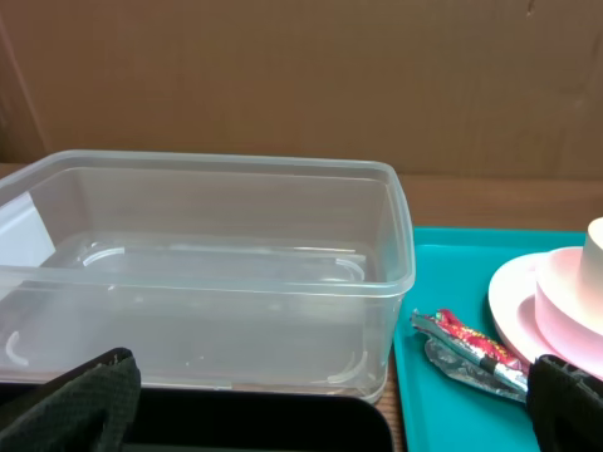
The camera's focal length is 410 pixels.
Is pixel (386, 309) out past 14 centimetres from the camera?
Yes.
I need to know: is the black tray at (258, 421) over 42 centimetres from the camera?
No.
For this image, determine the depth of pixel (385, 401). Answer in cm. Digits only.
27.1
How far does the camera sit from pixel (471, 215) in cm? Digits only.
49.3
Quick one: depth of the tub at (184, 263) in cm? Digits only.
41.5
